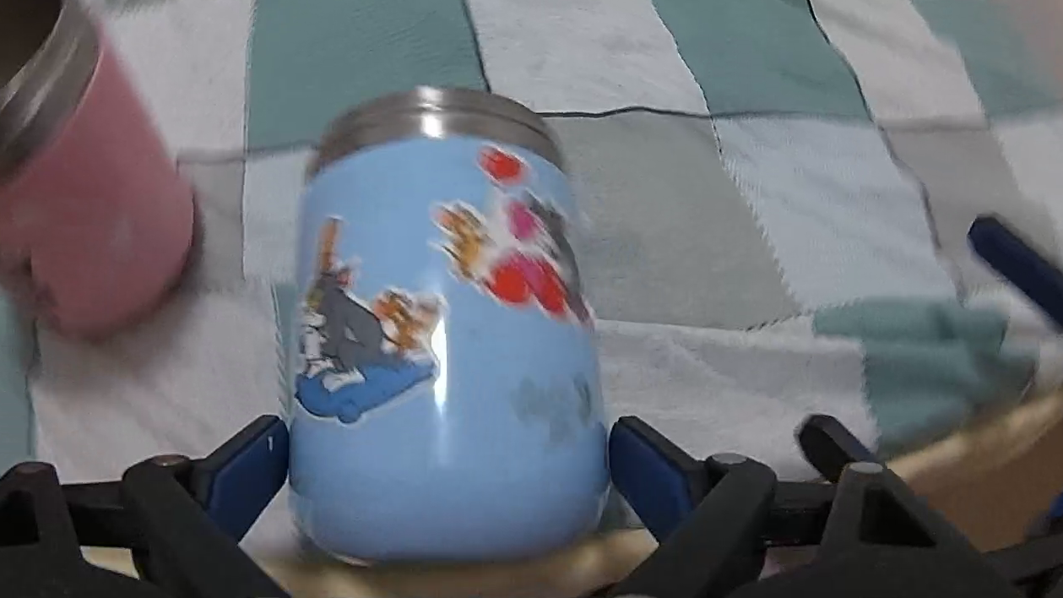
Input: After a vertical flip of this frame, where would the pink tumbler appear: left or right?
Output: Left.
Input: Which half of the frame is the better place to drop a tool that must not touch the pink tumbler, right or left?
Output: Right.
